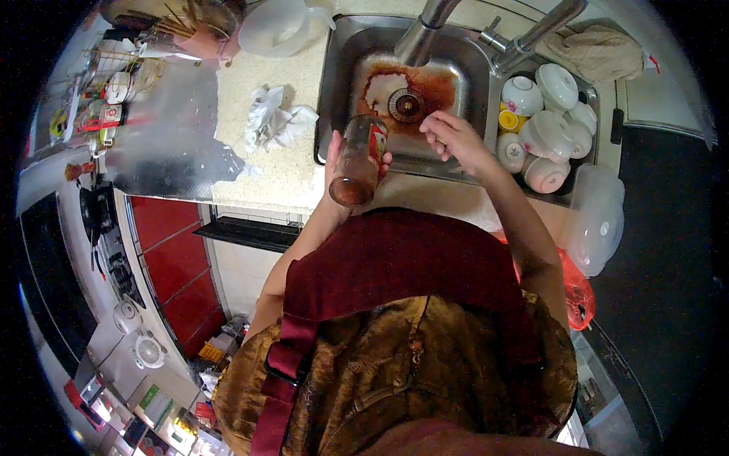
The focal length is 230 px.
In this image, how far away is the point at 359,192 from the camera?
0.308 metres

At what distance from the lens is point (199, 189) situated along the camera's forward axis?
1.689 ft

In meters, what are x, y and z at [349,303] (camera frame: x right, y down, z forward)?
(-0.020, 0.062, 0.196)

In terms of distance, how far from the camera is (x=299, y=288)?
0.679 feet

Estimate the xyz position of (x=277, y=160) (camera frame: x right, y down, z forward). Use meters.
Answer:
(-0.213, -0.158, 0.475)

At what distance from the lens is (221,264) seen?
1.467 m

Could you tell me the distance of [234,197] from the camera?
0.512m

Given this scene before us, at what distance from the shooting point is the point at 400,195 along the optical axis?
48.7 centimetres

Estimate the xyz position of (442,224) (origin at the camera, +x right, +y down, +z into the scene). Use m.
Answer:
(0.098, -0.010, 0.315)

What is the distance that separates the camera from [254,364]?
0.572ft

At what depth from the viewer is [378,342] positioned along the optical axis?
17.6 cm

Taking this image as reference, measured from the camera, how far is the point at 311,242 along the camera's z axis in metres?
0.362
